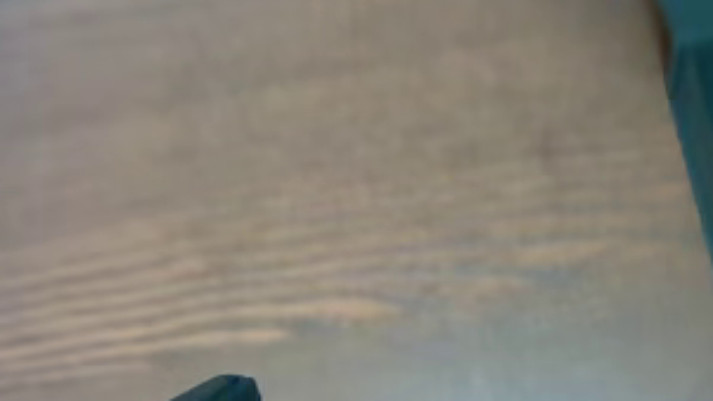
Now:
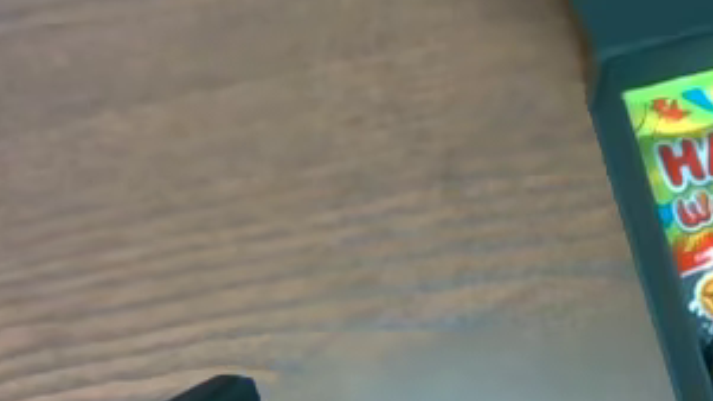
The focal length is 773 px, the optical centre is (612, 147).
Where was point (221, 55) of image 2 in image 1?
[365, 44]
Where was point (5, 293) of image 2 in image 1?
[187, 228]
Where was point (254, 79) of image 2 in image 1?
[391, 64]
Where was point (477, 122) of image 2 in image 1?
[572, 106]
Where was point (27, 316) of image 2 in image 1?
[202, 248]
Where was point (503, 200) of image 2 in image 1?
[591, 172]
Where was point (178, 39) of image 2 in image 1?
[332, 30]
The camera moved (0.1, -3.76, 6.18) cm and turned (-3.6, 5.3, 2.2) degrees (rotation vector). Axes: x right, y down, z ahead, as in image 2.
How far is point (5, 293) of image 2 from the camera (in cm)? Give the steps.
Match in image 1: (187, 228)
Lens distortion: too large to triangulate
Depth by eye ≈ 35.2 cm
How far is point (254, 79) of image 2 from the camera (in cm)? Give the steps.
Match in image 1: (391, 64)
Lens distortion: small
Without the rotation = (391, 64) rotated by (3.6, -5.3, -2.2) degrees = (305, 21)
Disparity in y = 21 - 79 = -58 px
Pixels from centre = 21 - 147 = -126 px
Depth = (focal length * move down - pixels from centre * move ahead) / disparity = (773 * (-3.76) - (-126) * 6.18) / (-58) = (-2906.48 - (-778.68)) / (-58) = -2127.8 / (-58) = 36.7 cm
